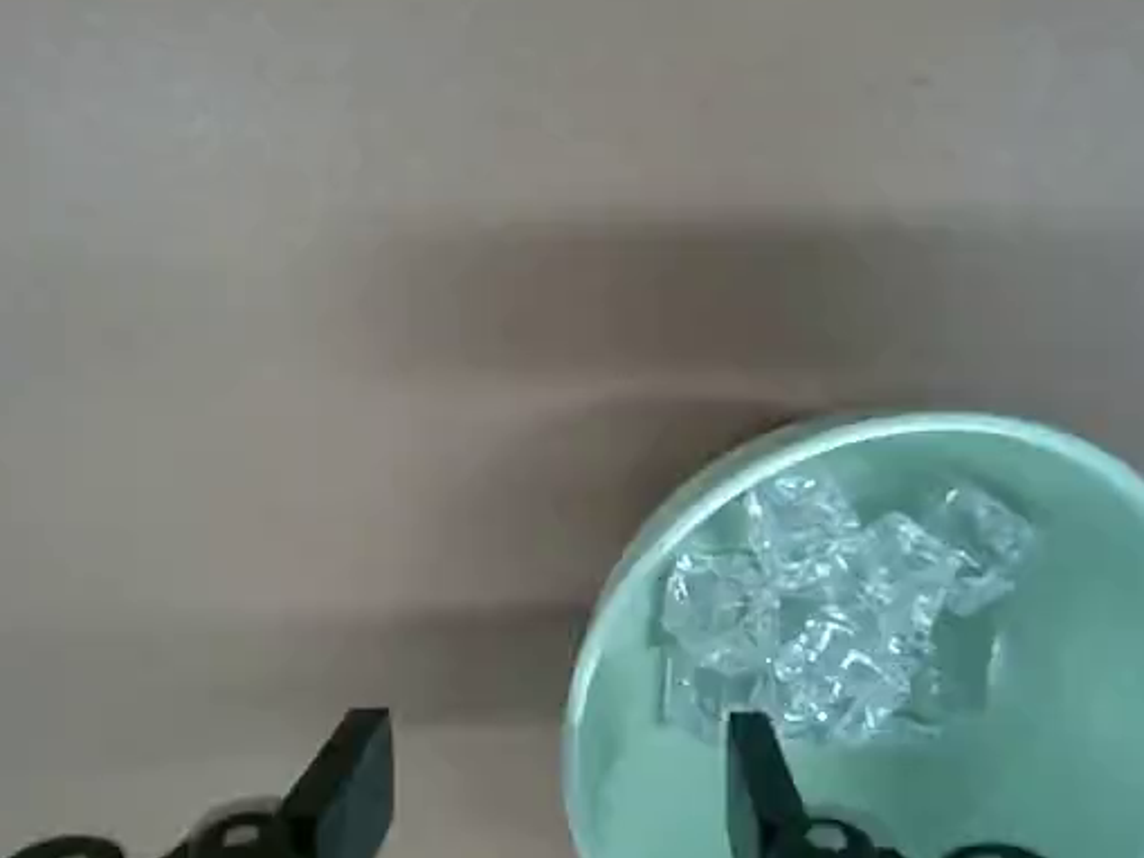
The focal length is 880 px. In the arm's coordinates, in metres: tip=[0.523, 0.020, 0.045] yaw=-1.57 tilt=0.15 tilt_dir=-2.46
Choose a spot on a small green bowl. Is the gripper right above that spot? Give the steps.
Small green bowl: at (1100, 677)
Going straight down, the gripper lands at: (562, 746)
Error right in the image ~ 0.105 m
Error up in the image ~ 0.005 m
Image right, in the arm's axes = (cos(yaw), sin(yaw)) = (cos(-1.57), sin(-1.57)) = (0.001, -1.000)
Image up, in the arm's axes = (-sin(yaw), cos(yaw)) = (1.000, 0.001)
Move = error right * image right + error up * image up = 0.105 * (0.001, -1.000) + 0.005 * (1.000, 0.001) = (0.005, -0.105) m
Goal = tip + move = (0.523, 0.020) + (0.005, -0.105) = (0.528, -0.085) m
Distance to move = sqrt(0.005**2 + (-0.105)**2) = 0.105 m
Lined up (within 0.02 m)? 0.105 >= 0.02, so no
